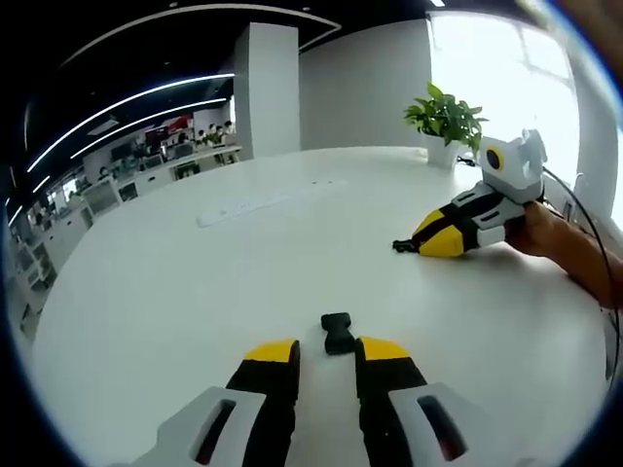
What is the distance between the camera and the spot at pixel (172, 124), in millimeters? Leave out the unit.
3273
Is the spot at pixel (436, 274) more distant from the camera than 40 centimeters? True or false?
false
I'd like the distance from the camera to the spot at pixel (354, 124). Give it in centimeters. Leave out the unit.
233.9
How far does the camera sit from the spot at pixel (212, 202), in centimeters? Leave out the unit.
36.6
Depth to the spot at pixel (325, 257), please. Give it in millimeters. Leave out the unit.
208
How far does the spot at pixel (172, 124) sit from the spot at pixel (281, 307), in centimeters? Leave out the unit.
545.0
